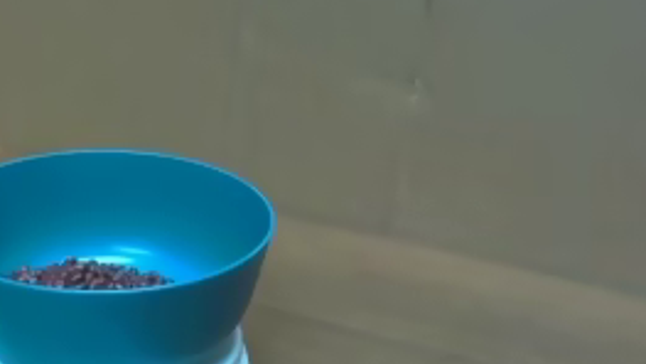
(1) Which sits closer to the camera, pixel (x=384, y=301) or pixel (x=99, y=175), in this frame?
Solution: pixel (x=99, y=175)
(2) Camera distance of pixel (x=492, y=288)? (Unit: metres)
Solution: approximately 0.588 metres
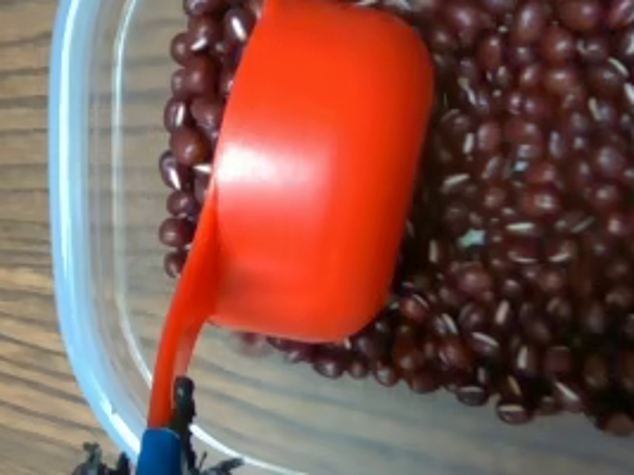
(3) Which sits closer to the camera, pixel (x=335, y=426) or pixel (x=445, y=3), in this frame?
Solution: pixel (x=445, y=3)
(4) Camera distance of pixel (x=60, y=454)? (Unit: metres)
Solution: approximately 0.228 metres
